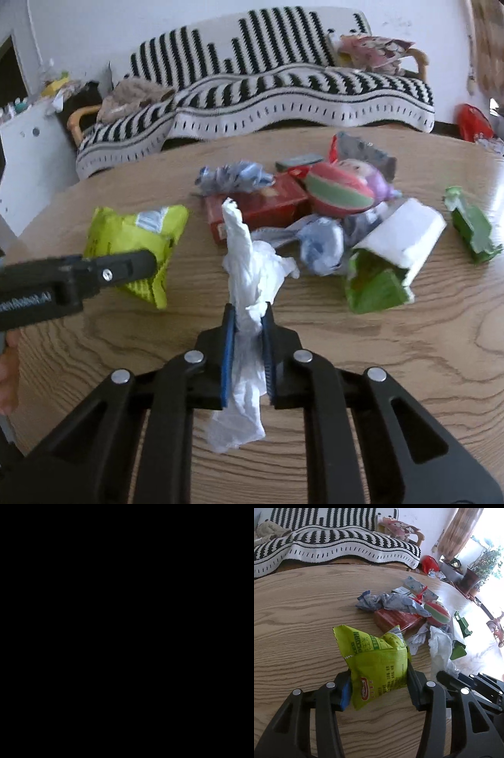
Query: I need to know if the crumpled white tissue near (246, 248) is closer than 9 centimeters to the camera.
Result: no
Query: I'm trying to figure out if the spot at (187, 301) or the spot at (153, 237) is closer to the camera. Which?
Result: the spot at (153, 237)
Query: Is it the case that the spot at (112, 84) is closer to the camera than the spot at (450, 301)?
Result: no
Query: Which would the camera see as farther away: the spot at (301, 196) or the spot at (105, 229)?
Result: the spot at (301, 196)
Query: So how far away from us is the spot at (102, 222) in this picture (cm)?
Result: 13.3 centimeters
